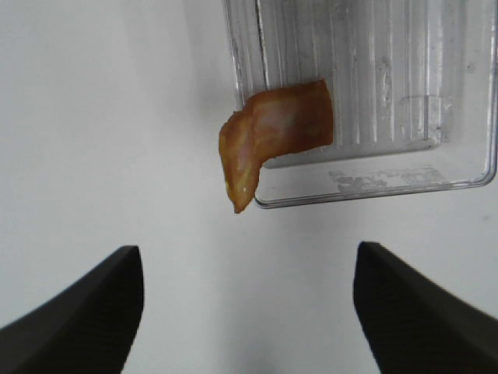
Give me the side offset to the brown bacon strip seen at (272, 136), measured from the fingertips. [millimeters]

right 18 mm

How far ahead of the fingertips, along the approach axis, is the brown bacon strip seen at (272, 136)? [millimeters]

135 mm

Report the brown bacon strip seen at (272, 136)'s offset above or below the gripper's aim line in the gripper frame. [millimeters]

up 5 mm

